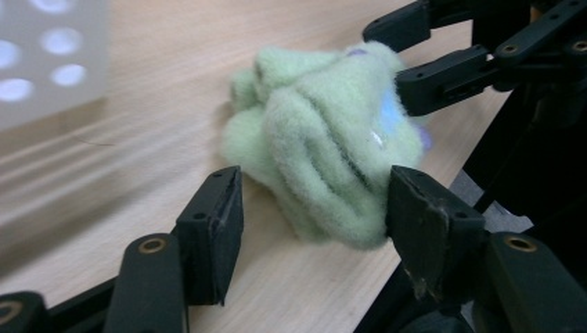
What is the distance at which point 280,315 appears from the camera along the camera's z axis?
11.6 centimetres

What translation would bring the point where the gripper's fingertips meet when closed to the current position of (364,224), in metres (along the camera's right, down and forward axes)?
(0.016, 0.013, -0.005)

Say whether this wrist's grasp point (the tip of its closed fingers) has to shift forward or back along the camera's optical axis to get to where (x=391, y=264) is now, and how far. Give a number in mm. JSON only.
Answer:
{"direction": "forward", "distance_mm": 38}

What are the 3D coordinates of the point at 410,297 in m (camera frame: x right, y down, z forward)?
(0.102, 0.114, 0.260)

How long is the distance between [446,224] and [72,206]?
11.2 centimetres

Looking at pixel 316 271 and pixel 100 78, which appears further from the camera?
pixel 316 271

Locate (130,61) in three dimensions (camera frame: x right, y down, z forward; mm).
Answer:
(-72, -46, 131)

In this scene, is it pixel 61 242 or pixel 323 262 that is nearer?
pixel 61 242

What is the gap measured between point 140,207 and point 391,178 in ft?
0.290

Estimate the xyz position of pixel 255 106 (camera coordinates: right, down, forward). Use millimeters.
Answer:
(-16, -25, 126)

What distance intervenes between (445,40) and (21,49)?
0.310m

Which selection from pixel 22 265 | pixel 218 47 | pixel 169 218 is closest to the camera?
pixel 22 265

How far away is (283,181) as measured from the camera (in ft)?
0.385

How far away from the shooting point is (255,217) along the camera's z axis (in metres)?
0.128

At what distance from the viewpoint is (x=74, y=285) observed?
0.091m

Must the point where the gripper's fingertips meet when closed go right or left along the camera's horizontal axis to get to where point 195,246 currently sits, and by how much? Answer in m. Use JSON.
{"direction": "left", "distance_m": 0.031}

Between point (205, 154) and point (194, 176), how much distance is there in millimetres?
12

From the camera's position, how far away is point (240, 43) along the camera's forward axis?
16.6cm

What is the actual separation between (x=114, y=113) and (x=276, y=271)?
91 mm

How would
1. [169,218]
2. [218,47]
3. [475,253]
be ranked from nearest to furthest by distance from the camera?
1. [475,253]
2. [169,218]
3. [218,47]

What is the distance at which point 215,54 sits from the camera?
155 mm

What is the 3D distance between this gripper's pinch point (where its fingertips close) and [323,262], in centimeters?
4.1

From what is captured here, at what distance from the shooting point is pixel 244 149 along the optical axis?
11.7 centimetres

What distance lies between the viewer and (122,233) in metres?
0.103

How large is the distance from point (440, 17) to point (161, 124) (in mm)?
170

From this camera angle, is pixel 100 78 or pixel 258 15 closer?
pixel 100 78

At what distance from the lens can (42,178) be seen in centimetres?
9.9
